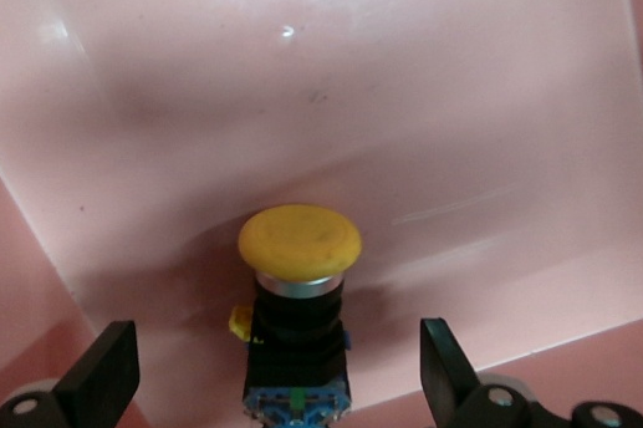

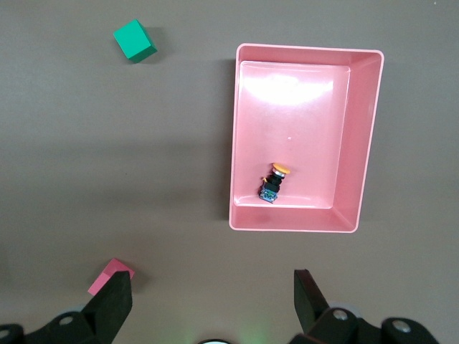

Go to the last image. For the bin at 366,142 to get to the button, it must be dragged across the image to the left.
